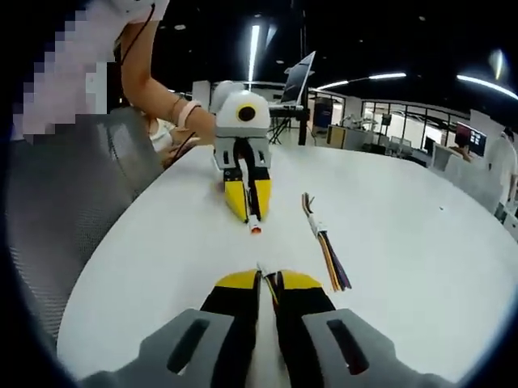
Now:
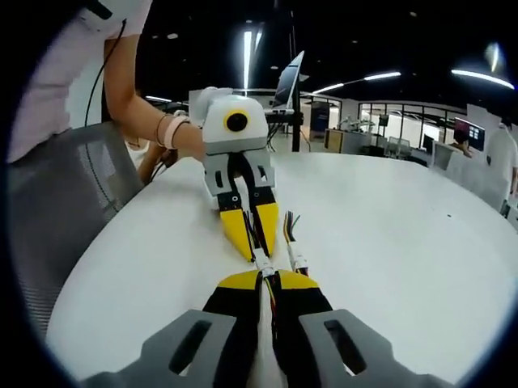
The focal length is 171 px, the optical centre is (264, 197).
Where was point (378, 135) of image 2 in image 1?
[380, 134]
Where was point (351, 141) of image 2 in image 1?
[353, 138]
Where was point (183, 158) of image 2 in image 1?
[198, 145]
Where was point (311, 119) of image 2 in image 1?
[314, 114]
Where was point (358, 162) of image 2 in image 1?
[360, 158]
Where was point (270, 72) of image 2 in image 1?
[275, 66]
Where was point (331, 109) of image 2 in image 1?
[334, 105]
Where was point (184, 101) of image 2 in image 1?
[187, 92]
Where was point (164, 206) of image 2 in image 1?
[190, 186]
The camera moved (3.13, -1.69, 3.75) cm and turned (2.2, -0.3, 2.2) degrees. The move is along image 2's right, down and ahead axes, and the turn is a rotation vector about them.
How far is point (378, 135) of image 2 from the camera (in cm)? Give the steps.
Same point in image 1: (380, 134)
Lens distortion: too large to triangulate
Depth: about 423.1 cm
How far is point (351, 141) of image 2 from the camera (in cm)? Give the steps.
Same point in image 1: (353, 138)
Lens distortion: too large to triangulate
Depth: about 438.7 cm
